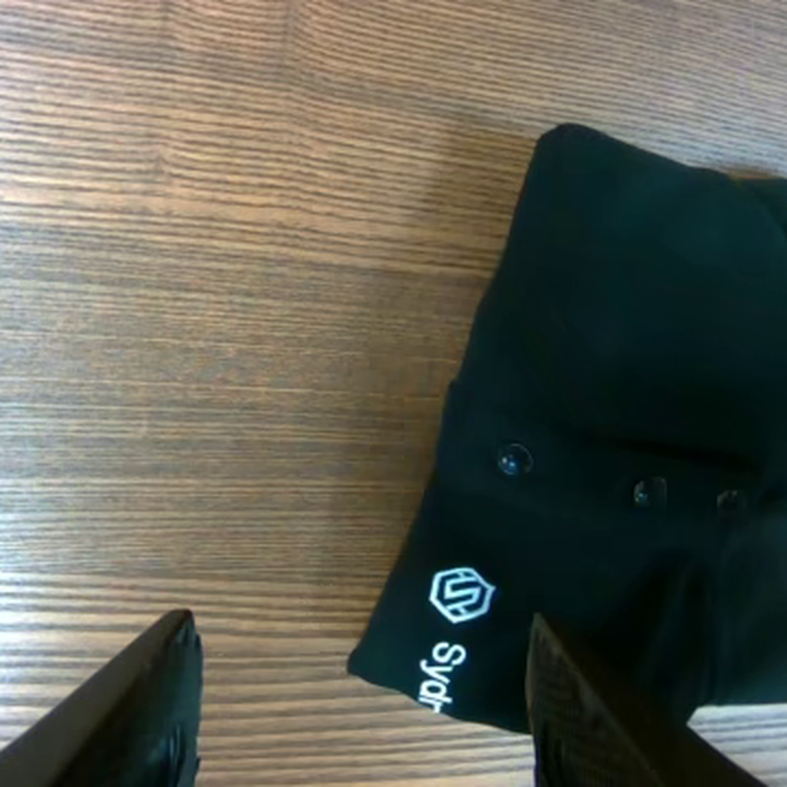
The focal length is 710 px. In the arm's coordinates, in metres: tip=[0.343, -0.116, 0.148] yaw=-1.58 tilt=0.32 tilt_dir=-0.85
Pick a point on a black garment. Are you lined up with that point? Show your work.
Black garment: pixel (746, 412)
Going straight down, the gripper lands at: (257, 382)
Offset right in the image ≈ 0.162 m
Offset up in the image ≈ -0.007 m
Image right, in the arm's axes = (cos(yaw), sin(yaw)) = (cos(-1.58), sin(-1.58)) = (-0.009, -1.000)
Image up, in the arm's axes = (-sin(yaw), cos(yaw)) = (1.000, -0.009)
Move = offset right × image right + offset up × image up = 0.162 × (-0.009, -1.000) + (-0.007) × (1.000, -0.009) = (-0.008, -0.162) m
Target = tip + move = (0.343, -0.116) + (-0.008, -0.162) = (0.335, -0.278) m
Length of the move = √((-0.008)² + (-0.162)²) = 0.162 m
Lined up (within 0.02 m)? 0.162 ≥ 0.02, so no
